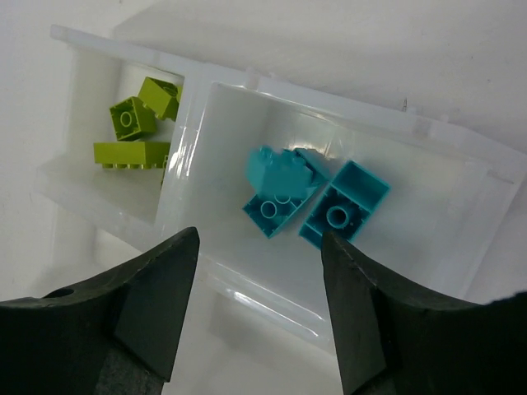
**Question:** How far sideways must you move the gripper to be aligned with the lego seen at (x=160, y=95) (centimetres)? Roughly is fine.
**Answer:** Left 8 cm.

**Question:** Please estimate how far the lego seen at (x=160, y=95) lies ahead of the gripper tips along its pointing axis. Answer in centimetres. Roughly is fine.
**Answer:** ~14 cm.

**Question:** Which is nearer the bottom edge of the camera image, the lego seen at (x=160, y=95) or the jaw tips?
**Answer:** The jaw tips.

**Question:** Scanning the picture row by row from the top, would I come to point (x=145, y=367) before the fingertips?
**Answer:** No.

